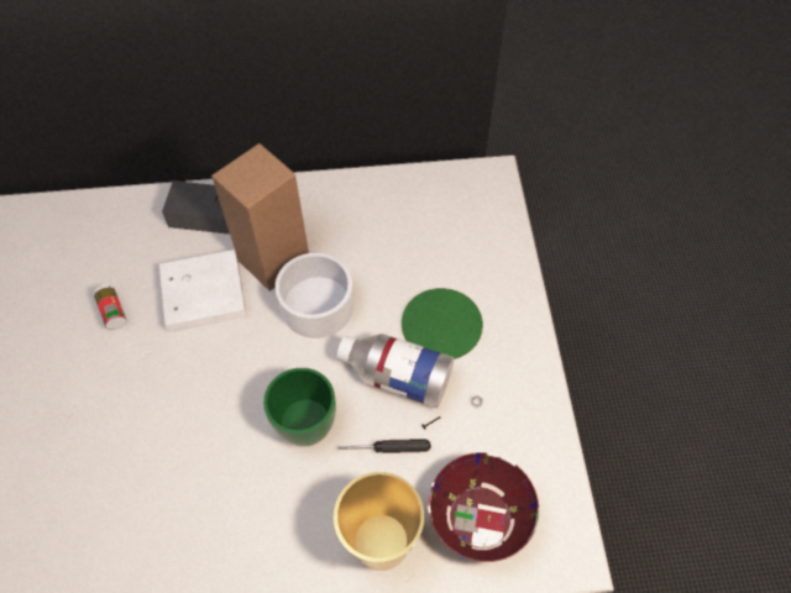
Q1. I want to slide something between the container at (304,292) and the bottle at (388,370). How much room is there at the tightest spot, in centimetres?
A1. About 2.6cm.

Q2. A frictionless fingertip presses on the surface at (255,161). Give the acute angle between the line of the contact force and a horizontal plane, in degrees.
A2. About 90°.

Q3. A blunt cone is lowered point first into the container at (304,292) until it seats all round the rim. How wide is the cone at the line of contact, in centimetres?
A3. About 8.1cm.

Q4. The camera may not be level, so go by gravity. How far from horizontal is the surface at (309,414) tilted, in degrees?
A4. About 0°.

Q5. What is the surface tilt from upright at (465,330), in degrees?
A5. About 90°.

